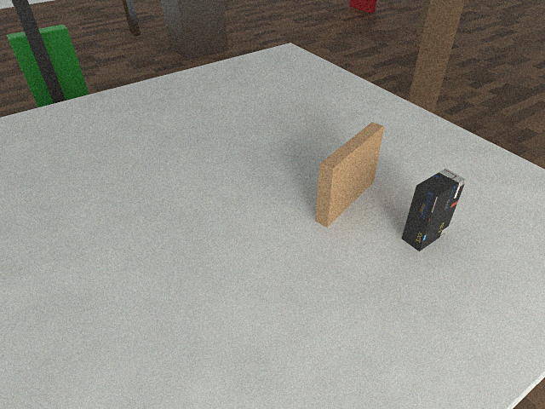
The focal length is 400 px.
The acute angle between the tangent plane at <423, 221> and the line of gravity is 0 degrees.
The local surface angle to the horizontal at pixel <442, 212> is 90 degrees.
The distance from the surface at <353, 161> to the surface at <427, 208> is 9.5 centimetres.
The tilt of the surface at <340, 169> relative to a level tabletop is 89 degrees.
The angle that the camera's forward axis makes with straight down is 49 degrees.
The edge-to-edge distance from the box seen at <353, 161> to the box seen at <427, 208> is 7.6 centimetres.
